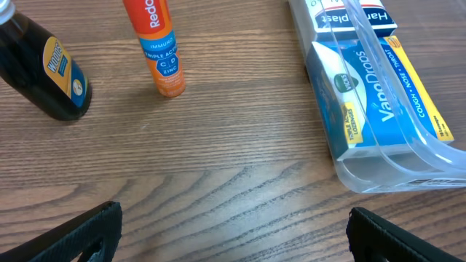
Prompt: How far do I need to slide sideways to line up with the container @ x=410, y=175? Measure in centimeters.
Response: Looks like 11.5 centimeters right.

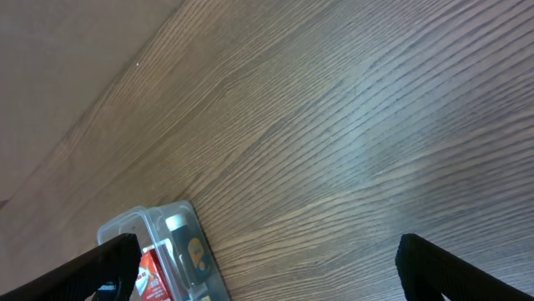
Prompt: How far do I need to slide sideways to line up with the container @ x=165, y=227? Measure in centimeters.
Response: Looks like 14.7 centimeters left.

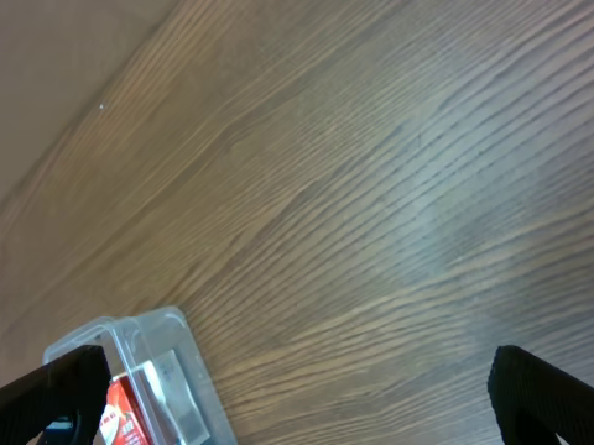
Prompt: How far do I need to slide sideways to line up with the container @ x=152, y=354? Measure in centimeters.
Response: Looks like 14.6 centimeters left.

